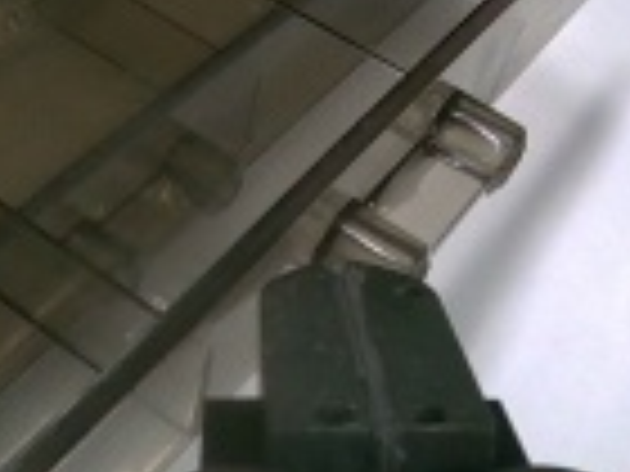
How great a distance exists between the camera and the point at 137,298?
0.154 metres

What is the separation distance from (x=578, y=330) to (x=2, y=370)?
0.102 m

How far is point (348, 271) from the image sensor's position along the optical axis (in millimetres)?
110

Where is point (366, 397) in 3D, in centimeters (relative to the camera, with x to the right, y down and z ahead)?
(0.4, 1.4, 8.2)

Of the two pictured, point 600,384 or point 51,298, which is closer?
point 51,298

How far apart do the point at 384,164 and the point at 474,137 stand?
0.019 m

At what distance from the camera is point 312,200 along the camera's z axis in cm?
12.1

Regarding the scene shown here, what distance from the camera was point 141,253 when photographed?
160 mm

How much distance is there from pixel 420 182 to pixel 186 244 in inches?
1.65

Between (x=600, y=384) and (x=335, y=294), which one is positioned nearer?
(x=335, y=294)

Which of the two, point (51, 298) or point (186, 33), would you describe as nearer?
point (51, 298)

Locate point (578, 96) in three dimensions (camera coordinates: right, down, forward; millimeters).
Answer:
(58, -31, 223)

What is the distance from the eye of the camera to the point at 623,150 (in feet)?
0.706

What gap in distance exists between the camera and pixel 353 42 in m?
0.207

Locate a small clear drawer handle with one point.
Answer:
[465, 146]

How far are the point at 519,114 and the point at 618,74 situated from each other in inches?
1.27

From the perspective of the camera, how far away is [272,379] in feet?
0.279

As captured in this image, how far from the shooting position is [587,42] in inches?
9.30
